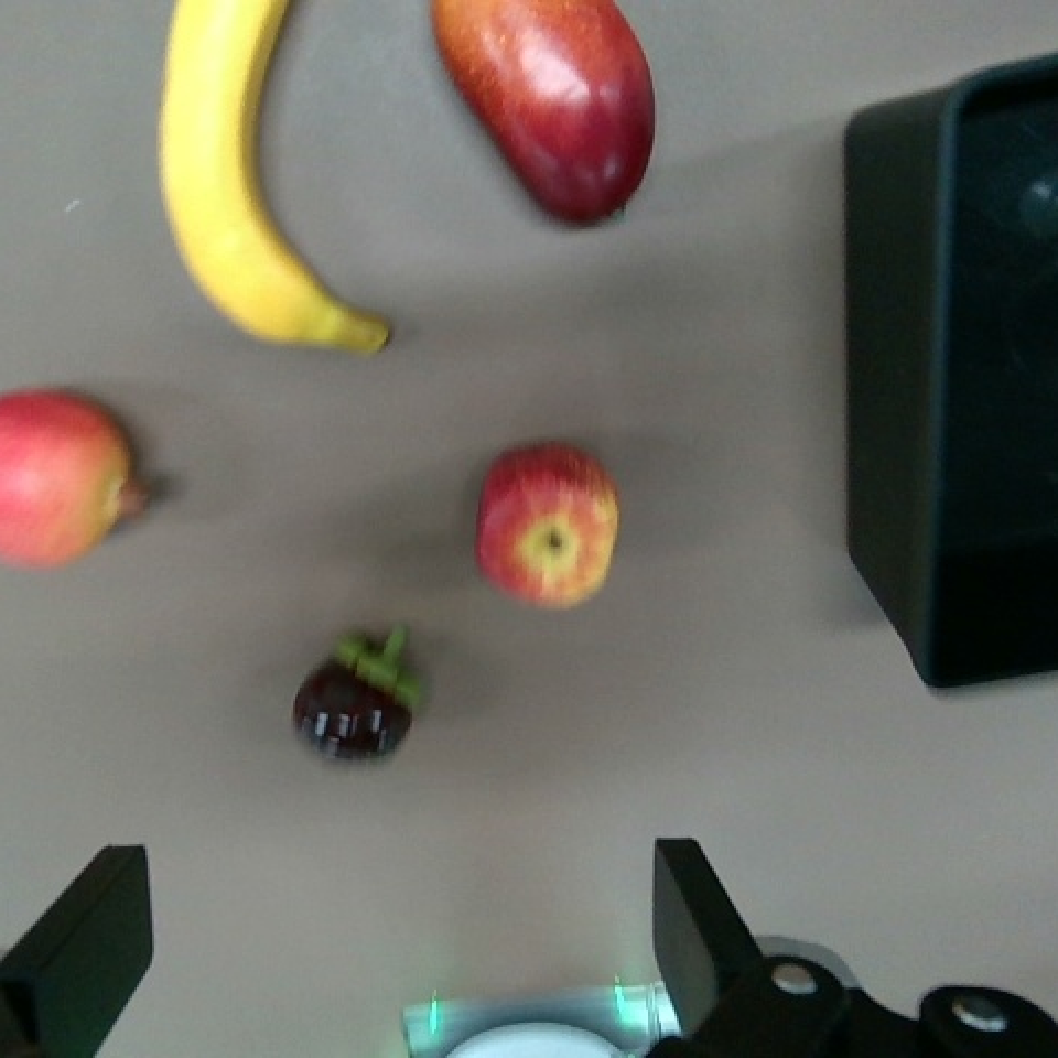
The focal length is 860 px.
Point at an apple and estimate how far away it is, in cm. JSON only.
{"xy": [549, 508], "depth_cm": 36.8}
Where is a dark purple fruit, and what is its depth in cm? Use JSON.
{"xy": [358, 699], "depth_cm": 42.9}
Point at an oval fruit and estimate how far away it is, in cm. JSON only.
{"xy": [29, 472], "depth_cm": 35.5}
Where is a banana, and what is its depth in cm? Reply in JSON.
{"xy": [236, 254], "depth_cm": 34.4}
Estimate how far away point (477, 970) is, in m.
0.582
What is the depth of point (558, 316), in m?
0.389
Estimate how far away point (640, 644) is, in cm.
46.6
